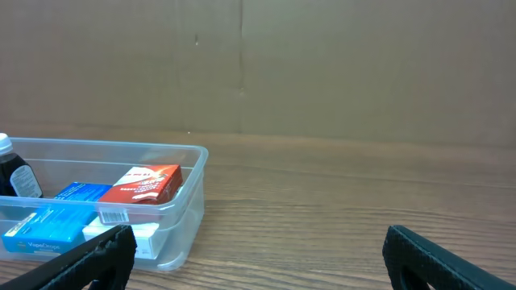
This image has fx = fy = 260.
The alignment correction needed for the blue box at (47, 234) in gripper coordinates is 0.235 meters left and 0.142 meters down.
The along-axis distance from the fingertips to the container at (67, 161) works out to 0.264 meters.
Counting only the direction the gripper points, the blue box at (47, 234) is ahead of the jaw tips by 0.149 meters.
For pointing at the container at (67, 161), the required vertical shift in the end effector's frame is down.
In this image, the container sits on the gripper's left.
